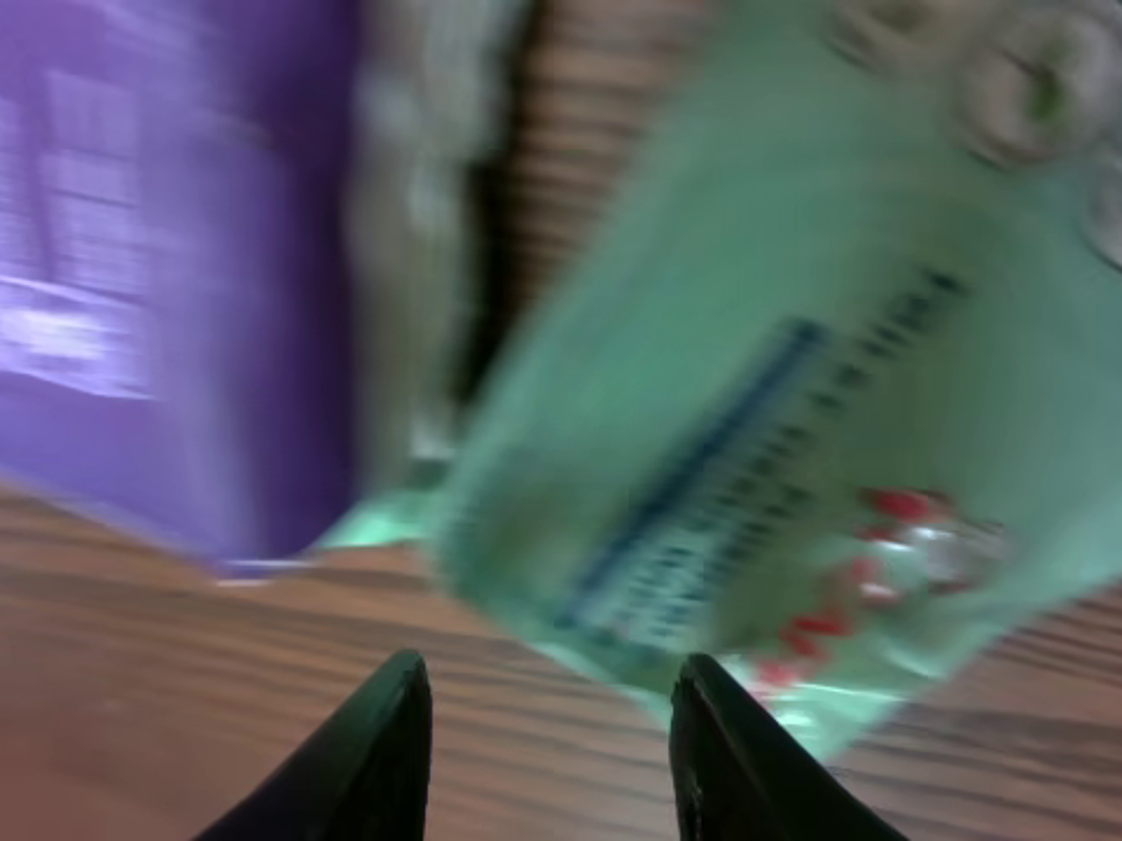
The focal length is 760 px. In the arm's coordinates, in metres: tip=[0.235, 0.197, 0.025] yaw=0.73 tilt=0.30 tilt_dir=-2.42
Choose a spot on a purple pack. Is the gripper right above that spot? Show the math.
Purple pack: at (78, 293)
Spot straight below the gripper: (581, 609)
Error right in the image ≈ -0.037 m
Error up in the image ≈ 0.053 m
Image right, in the arm's axes = (cos(yaw), sin(yaw)) = (cos(0.73), sin(0.73)) = (0.745, 0.667)
Image up, in the arm's axes = (-sin(yaw), cos(yaw)) = (-0.667, 0.745)
Move = error right × image right + error up × image up = -0.037 × (0.745, 0.667) + 0.053 × (-0.667, 0.745) = (-0.063, 0.015) m
Goal = tip + move = (0.235, 0.197) + (-0.063, 0.015) = (0.172, 0.212) m
Distance to move = √((-0.063)² + 0.015²) = 0.065 m
Lined up (within 0.02 m)? 0.065 ≥ 0.02, so no
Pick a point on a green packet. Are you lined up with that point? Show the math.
Green packet: at (898, 384)
Spot straight below the gripper: (581, 609)
Error right in the image ≈ 0.038 m
Error up in the image ≈ 0.036 m
Image right, in the arm's axes = (cos(yaw), sin(yaw)) = (cos(0.73), sin(0.73)) = (0.745, 0.667)
Image up, in the arm's axes = (-sin(yaw), cos(yaw)) = (-0.667, 0.745)
Move = error right × image right + error up × image up = 0.038 × (0.745, 0.667) + 0.036 × (-0.667, 0.745) = (0.004, 0.052) m
Goal = tip + move = (0.235, 0.197) + (0.004, 0.052) = (0.239, 0.249) m
Distance to move = √(0.004² + 0.052²) = 0.052 m
Lined up (within 0.02 m)? 0.052 ≥ 0.02, so no
